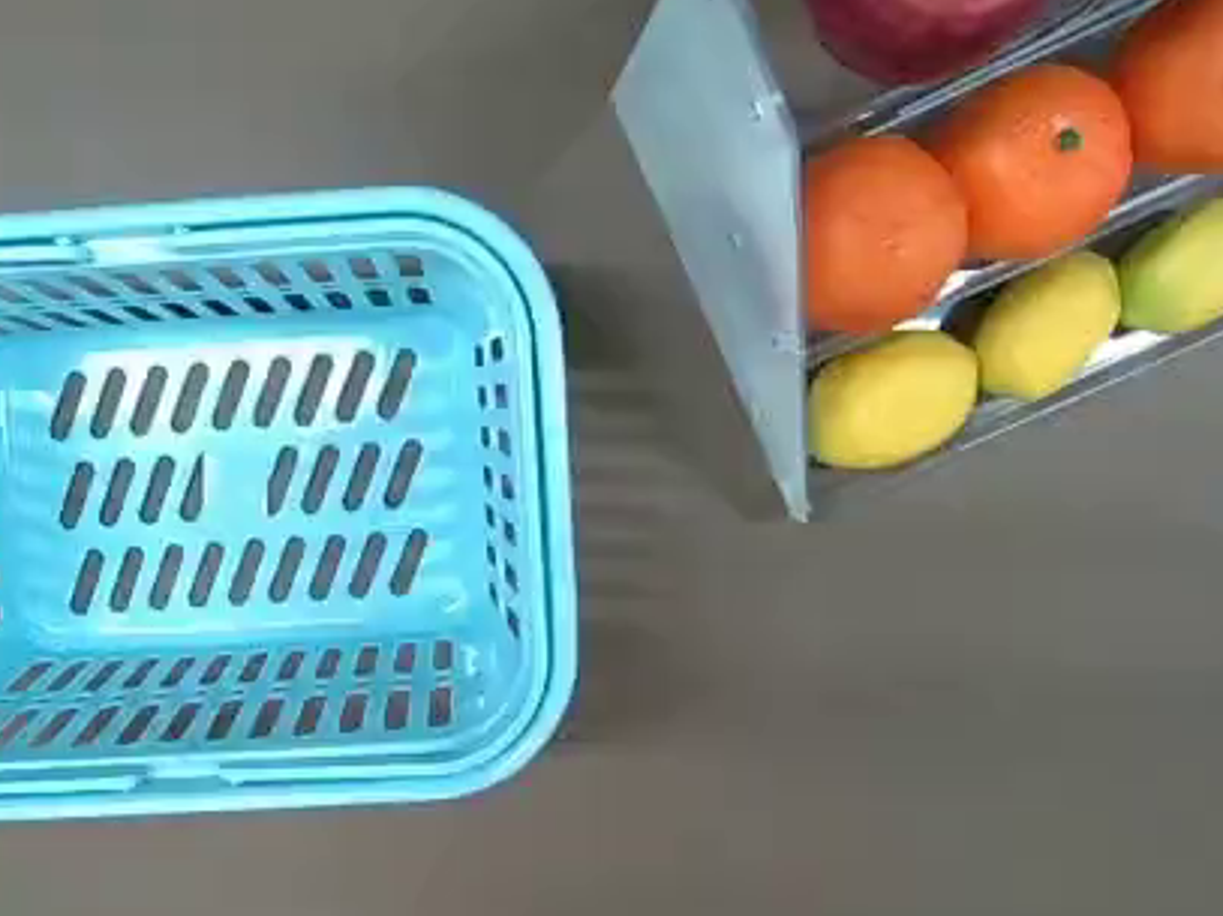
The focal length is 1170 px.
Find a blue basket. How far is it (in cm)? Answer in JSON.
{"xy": [151, 509], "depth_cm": 62.5}
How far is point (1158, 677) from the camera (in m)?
0.627
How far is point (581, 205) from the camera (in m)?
0.593
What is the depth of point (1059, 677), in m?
0.628
